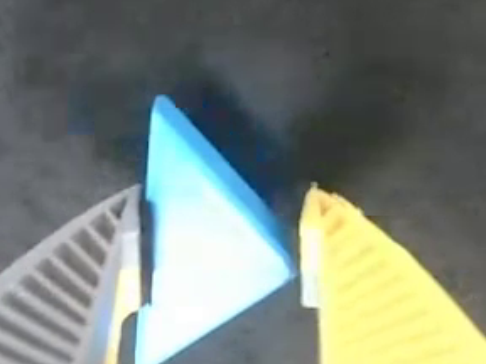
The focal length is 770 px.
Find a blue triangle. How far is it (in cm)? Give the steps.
Position in the image: (220, 251)
Opposite edges: (152, 235), (282, 243)
Size in the image = √((282 - 152)² + (243 - 235)²) = 130 px
Real size ≈ 2.1 cm
Distance = focal length · real size / size in the image = 770 · 2.1 / 130 = 12.4 cm
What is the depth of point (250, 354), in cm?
15.2
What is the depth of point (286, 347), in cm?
15.1
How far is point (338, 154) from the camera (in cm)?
13.1
